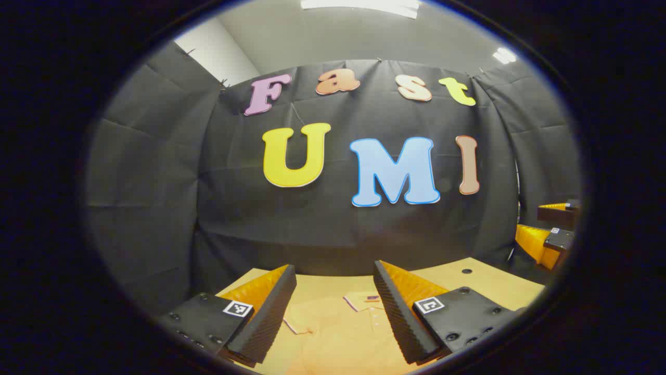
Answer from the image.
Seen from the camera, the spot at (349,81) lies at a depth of 84.0cm.
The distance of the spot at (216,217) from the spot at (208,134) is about 68.6cm.
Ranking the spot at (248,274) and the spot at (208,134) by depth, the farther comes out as the spot at (208,134).
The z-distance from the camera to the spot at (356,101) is 79.4cm.
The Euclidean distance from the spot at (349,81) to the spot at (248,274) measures 138.2cm.
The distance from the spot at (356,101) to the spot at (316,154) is 42.2cm.
